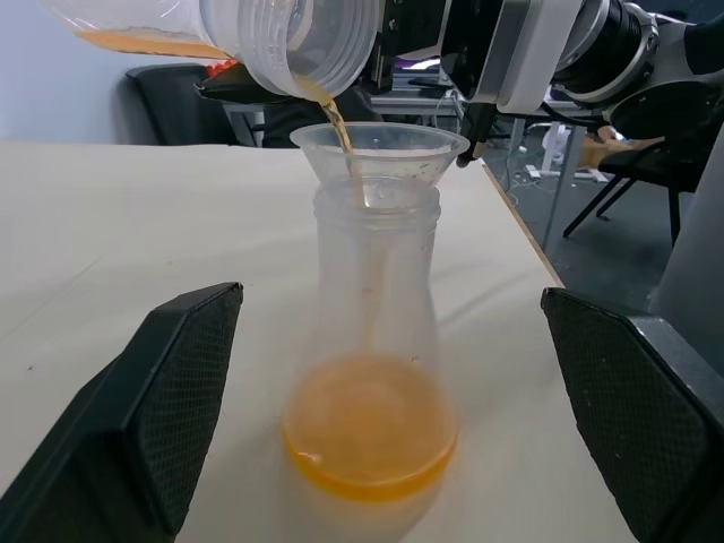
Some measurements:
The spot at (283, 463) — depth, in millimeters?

roughly 207 mm

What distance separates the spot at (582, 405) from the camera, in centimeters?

roughly 8.5 cm

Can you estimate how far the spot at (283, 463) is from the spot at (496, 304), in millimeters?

roughly 195 mm

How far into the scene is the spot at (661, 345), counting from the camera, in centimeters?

roughly 6.8 cm

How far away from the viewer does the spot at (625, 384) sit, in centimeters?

roughly 7.1 cm

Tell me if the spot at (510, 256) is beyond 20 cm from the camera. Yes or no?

yes

